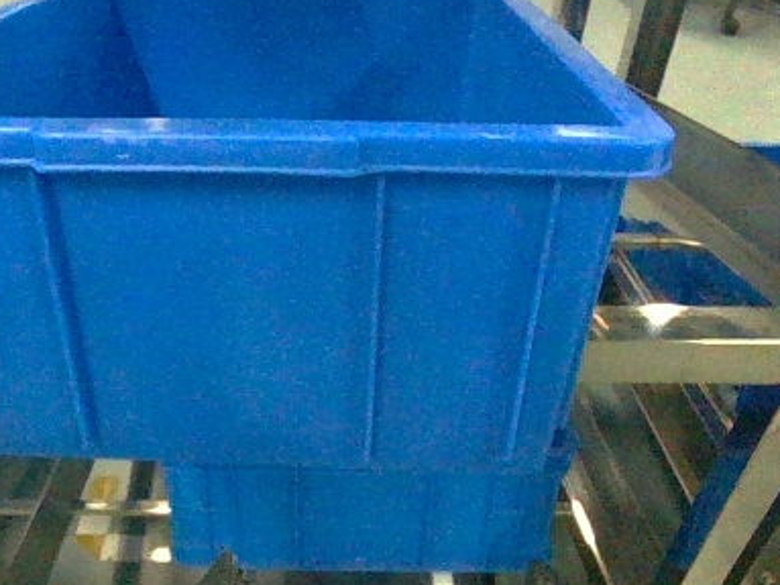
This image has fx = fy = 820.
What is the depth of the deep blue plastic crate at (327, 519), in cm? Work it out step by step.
Physical size ≈ 40.2 cm
Edges: (175, 529), (555, 505)
Size in pixels = √((555 - 175)² + (529 - 505)²) = 381 px
Depth = focal length × physical size / size in pixels = 820 × 40.2 / 381 = 86.5 cm
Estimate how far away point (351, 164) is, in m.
0.298
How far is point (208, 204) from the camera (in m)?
0.322
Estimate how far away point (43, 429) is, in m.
0.403
